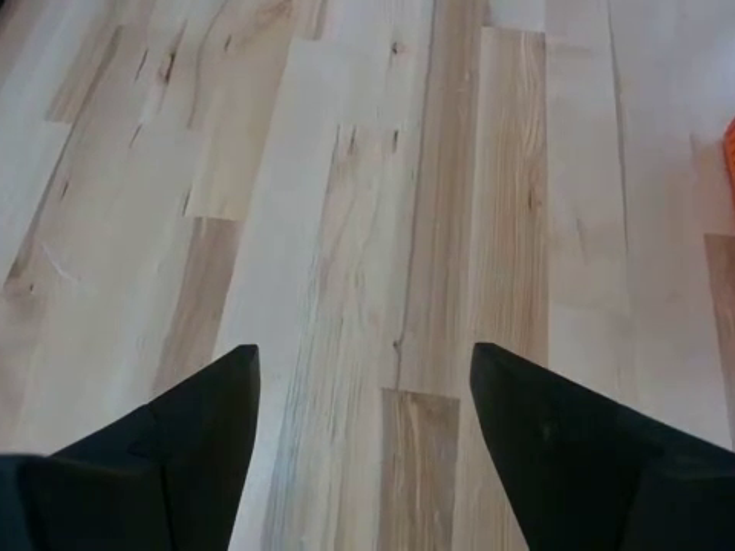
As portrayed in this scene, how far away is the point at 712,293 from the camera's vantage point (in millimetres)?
285

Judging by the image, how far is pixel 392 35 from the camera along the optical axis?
13.79 inches

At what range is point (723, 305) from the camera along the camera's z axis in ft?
0.926

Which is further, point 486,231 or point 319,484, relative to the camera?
point 486,231

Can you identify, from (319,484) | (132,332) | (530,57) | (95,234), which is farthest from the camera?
(530,57)

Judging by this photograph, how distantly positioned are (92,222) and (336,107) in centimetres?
16.9

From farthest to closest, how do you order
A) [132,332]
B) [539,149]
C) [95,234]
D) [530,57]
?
1. [530,57]
2. [539,149]
3. [95,234]
4. [132,332]

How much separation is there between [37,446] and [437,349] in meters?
0.211

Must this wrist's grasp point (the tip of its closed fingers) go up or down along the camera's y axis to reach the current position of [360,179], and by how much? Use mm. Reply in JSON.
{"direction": "up", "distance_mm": 78}

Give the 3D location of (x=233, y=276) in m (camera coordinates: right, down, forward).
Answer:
(-0.076, 0.000, 0.276)

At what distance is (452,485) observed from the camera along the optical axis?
240 mm

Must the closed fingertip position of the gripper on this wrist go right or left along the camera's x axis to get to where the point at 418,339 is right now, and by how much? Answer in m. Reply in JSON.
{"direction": "right", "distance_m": 0.026}

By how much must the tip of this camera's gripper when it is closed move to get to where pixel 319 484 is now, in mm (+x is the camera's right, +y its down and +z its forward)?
(-24, 81, 127)

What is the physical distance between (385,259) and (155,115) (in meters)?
0.181

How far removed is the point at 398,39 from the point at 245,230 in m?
0.178

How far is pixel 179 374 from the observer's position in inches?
9.97

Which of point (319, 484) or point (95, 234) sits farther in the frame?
point (95, 234)

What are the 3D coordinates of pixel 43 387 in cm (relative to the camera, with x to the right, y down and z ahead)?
(-17.1, 6.0, 24.6)

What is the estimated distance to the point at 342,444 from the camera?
244 mm

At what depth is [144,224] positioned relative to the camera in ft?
0.938

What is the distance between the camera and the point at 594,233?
296mm

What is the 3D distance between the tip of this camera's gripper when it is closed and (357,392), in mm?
150

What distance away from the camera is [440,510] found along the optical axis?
23.5cm

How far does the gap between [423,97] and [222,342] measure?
203 mm

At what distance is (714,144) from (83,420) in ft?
1.314

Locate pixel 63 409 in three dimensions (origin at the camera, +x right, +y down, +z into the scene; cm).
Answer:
(-15.8, 7.0, 24.3)

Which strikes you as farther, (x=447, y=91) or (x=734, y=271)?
(x=447, y=91)
